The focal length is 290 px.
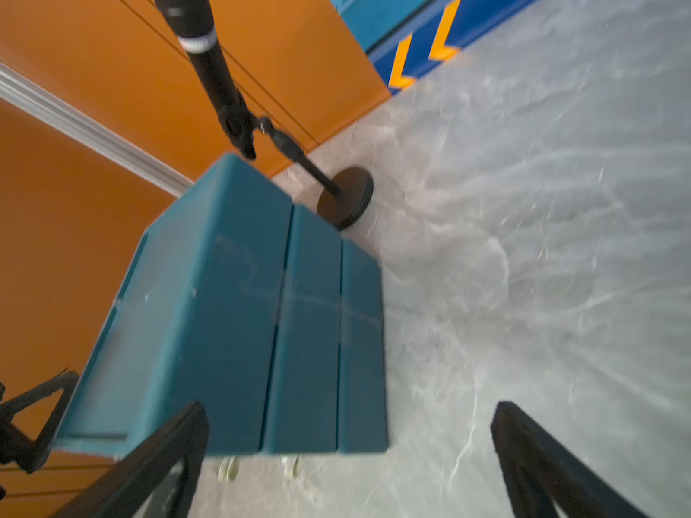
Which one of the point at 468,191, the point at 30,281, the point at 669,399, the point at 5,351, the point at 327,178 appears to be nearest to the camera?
the point at 669,399

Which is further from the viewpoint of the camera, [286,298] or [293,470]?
[293,470]

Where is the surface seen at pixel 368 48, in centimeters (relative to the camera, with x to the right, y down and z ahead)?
(4.0, -34.5, 50.4)

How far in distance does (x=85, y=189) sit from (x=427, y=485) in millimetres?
859

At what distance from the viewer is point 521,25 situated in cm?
39.9

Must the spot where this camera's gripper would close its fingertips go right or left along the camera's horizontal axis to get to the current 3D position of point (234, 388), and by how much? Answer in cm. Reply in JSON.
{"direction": "left", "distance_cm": 7.1}

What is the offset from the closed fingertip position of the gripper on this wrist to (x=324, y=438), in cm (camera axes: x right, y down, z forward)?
(-1.9, 8.2, 13.5)

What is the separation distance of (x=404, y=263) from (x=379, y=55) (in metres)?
0.373

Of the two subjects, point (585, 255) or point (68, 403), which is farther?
point (68, 403)

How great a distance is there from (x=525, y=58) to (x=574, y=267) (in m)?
0.285

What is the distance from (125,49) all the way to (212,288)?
618mm

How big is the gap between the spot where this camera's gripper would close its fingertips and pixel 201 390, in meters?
0.115

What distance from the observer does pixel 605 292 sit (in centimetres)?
22.5

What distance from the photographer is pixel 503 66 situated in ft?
1.282

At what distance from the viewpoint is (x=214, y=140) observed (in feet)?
2.340

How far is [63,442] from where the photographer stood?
23.8cm

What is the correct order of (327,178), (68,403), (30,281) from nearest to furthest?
(68,403)
(327,178)
(30,281)

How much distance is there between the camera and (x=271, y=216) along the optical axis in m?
0.246

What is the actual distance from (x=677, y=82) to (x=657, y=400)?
0.842 feet

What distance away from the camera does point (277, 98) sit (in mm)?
601

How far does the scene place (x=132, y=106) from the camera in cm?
65.2

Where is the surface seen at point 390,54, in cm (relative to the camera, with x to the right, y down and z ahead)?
(8.1, -33.9, 50.8)

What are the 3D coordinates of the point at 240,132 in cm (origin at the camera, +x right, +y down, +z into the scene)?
(-13.7, -15.5, 38.2)

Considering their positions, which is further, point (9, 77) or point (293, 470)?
point (9, 77)

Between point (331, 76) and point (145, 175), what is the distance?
1.847 feet

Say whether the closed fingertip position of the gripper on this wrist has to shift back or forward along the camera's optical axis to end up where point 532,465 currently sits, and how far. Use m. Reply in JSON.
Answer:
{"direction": "back", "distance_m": 0.020}

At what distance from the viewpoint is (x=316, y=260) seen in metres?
0.280
